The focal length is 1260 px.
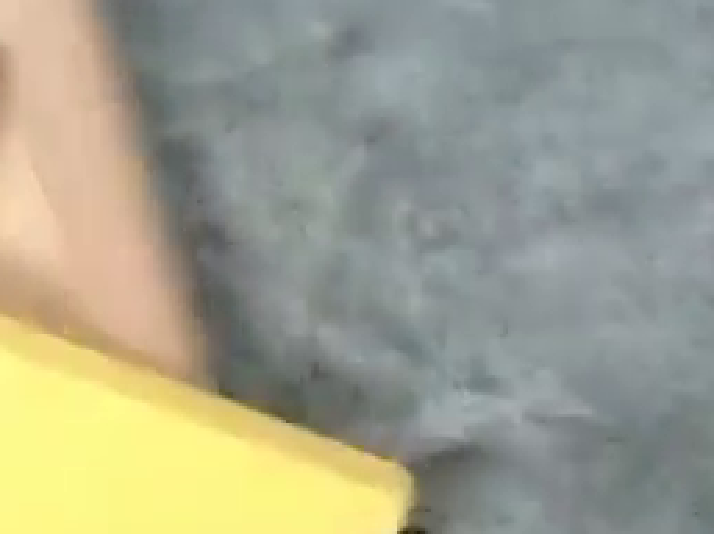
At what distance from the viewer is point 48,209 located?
0.510 ft

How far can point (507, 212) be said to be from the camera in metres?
0.154

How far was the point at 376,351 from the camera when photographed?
160 millimetres

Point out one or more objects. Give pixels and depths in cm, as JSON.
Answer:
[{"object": "yellow triangle", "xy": [95, 493], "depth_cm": 15.6}]

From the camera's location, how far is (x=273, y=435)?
0.502 feet

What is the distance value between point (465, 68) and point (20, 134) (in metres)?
0.052

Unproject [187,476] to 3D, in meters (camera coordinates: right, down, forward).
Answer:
(-0.020, 0.025, 0.154)

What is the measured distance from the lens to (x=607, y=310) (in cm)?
15.7

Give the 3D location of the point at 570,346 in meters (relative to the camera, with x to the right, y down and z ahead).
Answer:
(0.027, 0.010, 0.159)

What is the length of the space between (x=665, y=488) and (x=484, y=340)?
0.107 feet

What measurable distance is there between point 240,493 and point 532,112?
0.189 ft

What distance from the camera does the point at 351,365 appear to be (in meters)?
0.161

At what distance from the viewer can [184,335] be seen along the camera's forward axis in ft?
0.506

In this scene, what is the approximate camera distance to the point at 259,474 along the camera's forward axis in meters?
0.152

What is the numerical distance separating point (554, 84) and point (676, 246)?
0.083 feet
